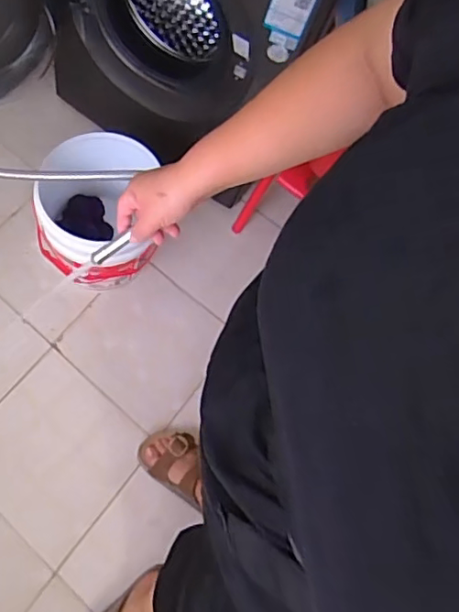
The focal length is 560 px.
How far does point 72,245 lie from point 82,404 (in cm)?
37.1

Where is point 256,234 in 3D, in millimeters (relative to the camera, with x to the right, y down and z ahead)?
(58, -195, 1471)

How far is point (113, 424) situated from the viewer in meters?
1.232

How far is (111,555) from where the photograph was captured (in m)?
1.162

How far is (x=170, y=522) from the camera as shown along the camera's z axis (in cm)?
119.8

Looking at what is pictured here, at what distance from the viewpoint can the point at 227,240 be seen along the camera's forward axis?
4.796ft

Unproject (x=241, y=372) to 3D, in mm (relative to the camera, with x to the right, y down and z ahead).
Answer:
(4, 43, 436)

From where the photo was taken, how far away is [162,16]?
1340 mm

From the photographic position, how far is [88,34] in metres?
1.159

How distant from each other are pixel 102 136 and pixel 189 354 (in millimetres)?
515

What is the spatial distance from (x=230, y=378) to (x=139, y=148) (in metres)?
0.783

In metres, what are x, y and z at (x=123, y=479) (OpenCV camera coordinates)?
(-0.225, 0.334, 1.199)

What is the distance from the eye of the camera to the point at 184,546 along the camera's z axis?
0.802m

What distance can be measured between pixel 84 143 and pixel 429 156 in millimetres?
963

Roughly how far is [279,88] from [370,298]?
29.0 centimetres

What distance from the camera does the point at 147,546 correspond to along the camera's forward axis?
1183 mm

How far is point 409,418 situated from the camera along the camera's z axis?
24.1 centimetres
